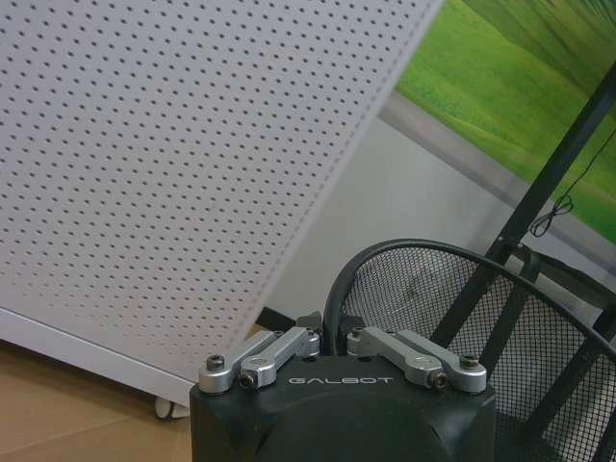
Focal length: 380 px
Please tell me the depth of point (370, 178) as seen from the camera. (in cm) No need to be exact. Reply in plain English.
108 cm from the camera.
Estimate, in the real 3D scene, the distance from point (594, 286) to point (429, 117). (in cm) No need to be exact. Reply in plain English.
~60 cm
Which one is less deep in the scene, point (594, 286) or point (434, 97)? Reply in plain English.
Point (594, 286) is closer to the camera.
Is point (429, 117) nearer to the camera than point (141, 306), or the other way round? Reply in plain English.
I'd say point (141, 306).
